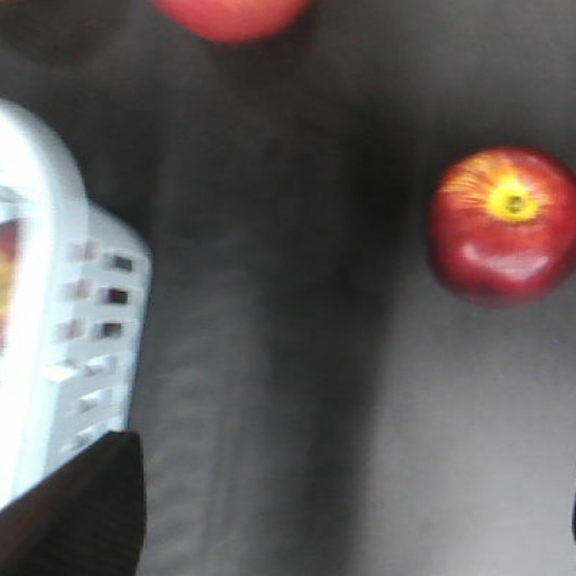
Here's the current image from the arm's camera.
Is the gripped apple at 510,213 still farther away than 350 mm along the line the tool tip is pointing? no
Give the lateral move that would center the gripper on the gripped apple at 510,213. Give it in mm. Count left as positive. -66
